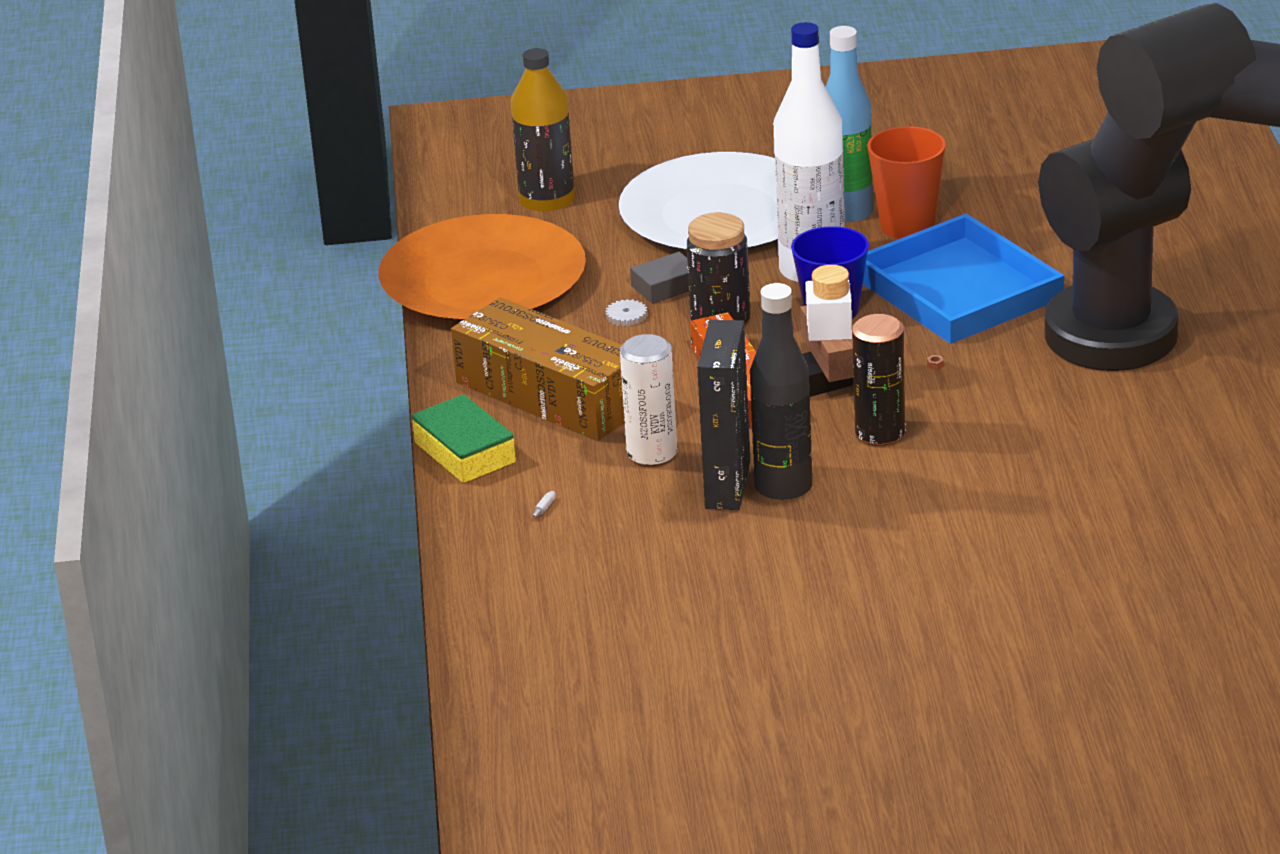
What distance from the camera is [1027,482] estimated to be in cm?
351.5

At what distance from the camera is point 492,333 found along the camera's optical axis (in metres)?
3.69

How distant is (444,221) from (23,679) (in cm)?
88.1

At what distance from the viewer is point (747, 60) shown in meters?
5.73

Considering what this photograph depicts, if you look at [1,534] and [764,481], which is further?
[1,534]

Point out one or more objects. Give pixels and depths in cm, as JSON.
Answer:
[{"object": "gear", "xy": [626, 313], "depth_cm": 382.7}, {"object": "jar", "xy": [718, 267], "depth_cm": 374.4}]

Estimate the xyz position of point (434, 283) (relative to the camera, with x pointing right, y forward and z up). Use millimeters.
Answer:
(-235, 3914, 164)

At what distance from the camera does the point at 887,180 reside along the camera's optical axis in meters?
3.90

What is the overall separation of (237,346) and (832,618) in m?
1.90

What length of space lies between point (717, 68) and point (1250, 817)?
2.85 meters

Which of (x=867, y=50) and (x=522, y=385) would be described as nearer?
(x=522, y=385)

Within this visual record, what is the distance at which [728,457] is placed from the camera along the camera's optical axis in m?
3.47

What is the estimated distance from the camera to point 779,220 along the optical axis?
3861 millimetres

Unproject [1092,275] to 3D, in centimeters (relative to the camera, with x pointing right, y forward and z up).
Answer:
(48.4, 366.1, 16.2)

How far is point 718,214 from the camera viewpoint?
3.77 m

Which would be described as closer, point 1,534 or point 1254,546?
point 1254,546

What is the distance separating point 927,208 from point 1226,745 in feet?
3.22

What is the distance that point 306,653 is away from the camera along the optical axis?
4393mm
